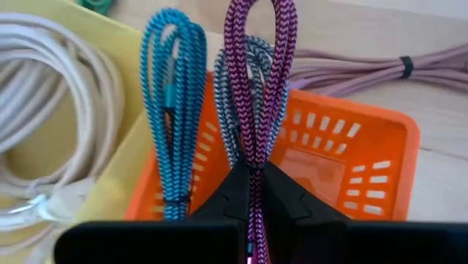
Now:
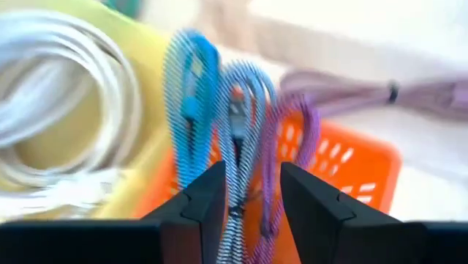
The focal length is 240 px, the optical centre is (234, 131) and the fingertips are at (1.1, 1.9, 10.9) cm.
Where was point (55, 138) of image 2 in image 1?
[40, 148]
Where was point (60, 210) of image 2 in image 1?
[41, 226]
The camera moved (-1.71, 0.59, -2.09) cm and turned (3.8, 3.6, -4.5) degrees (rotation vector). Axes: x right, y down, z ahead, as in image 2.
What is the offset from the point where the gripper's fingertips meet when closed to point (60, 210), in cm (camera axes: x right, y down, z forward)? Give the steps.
Same point in image 1: (41, 226)
Lens distortion: small
With the camera's turn undone = (41, 226) rotated by (-3.8, -3.6, 4.5) degrees = (0, 233)
Shift in x = 0 - 60 = -60 px
Pixels from centre = 0 - 234 = -234 px
Depth = (focal length * move right - pixels from centre * move ahead) / shift = (240 * (-1.71) - (-234) * (-2.09)) / (-60) = (-410.4 - 489.06) / (-60) = -899.46 / (-60) = 15.0 cm
Right of the camera = (x - centre x) * depth / focal length = (60 - 234) * 15.0 / 240 = -10.9 cm
Down from the camera = (y - centre y) * depth / focal length = (210 - 131) * 15.0 / 240 = 4.9 cm
Offset = (right, down, depth) - fingertips = (-10.9, 4.9, 15.0) - (1.1, 1.9, 10.9) = (-12.0, 3.0, 4.1) cm
Is that point where the fingertips would close? no
